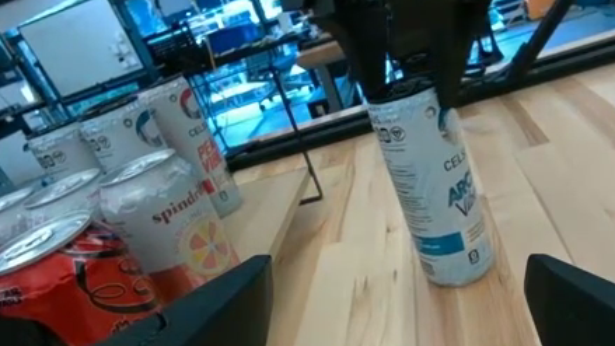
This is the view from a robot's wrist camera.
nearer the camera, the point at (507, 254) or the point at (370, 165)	The point at (507, 254)
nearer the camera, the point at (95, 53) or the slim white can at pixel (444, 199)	The slim white can at pixel (444, 199)
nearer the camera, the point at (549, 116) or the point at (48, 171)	The point at (48, 171)
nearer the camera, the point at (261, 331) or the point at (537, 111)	The point at (261, 331)
